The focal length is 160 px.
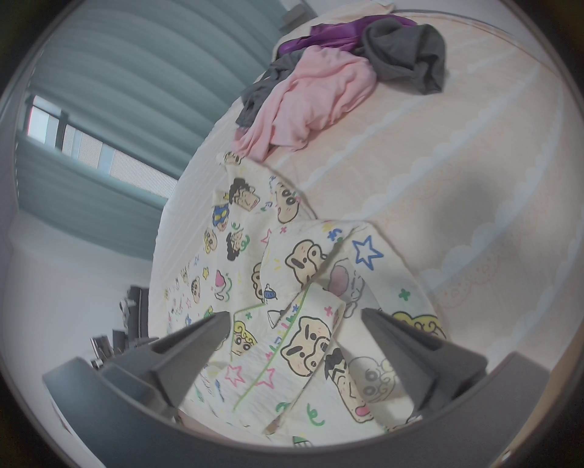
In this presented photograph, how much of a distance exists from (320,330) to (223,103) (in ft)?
5.320

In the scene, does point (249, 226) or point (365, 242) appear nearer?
point (365, 242)

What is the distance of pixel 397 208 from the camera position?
0.118m

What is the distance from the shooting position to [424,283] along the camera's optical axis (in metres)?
0.090

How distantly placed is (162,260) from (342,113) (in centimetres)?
87.7

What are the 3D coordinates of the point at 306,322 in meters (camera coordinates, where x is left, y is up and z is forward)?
(-0.013, -0.078, 0.127)

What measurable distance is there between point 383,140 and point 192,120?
1.584m

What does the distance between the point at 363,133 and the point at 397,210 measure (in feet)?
0.352

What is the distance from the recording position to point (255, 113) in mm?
277

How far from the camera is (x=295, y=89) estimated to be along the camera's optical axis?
0.178 meters

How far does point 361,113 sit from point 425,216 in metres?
0.161

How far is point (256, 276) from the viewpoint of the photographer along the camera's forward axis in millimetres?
189

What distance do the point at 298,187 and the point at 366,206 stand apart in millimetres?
91

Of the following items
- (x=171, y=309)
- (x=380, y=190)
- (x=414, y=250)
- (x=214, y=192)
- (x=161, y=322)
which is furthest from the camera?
(x=161, y=322)

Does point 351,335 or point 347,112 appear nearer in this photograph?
point 351,335

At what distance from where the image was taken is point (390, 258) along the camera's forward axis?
0.334 ft

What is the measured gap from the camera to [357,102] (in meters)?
0.170

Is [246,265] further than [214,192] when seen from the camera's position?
No

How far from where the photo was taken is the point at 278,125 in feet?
0.677

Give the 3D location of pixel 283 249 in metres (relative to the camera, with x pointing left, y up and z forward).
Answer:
(0.008, -0.015, 0.150)

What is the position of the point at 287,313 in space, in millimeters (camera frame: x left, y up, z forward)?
(4, -78, 143)

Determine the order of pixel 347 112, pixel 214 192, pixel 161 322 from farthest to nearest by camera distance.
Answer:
pixel 161 322
pixel 214 192
pixel 347 112

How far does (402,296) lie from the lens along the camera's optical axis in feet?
0.302
